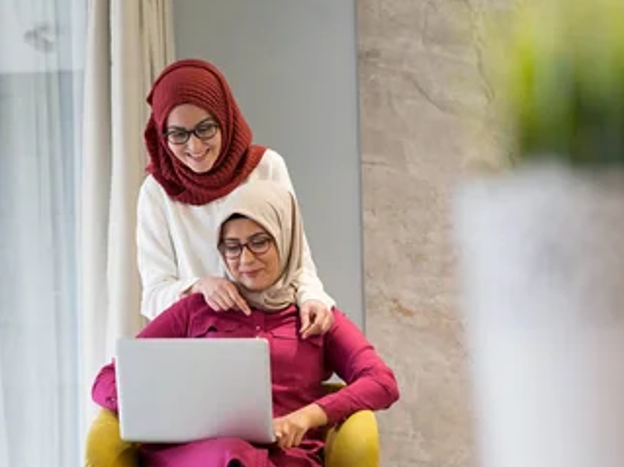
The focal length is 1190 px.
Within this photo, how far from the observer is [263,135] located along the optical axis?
403 cm

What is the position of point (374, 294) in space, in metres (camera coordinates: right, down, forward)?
(0.21, 0.20, 3.89)

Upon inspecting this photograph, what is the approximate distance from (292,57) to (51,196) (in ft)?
3.47

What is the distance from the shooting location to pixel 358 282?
393 centimetres

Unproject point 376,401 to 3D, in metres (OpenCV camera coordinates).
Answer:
(0.14, 0.37, 2.60)

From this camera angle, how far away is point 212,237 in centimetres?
297

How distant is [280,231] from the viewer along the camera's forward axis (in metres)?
2.71

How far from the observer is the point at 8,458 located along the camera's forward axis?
298 cm

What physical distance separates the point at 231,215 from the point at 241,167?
1.22 ft

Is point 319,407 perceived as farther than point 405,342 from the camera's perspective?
No

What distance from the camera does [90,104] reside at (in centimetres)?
350

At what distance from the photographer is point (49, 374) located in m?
3.28

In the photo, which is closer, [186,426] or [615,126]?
[615,126]

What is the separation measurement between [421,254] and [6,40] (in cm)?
149

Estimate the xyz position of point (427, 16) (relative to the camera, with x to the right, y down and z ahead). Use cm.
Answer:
(38, -72, 394)

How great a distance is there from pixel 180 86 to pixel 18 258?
2.14 ft

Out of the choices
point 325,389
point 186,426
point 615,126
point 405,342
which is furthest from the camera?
point 405,342

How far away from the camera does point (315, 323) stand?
265 cm

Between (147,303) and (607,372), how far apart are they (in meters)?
2.61

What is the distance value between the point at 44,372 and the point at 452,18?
5.64ft

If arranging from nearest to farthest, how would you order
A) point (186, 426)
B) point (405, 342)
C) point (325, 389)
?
point (186, 426) < point (325, 389) < point (405, 342)

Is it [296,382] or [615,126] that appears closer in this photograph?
[615,126]

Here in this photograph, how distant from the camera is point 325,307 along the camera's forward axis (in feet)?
8.84
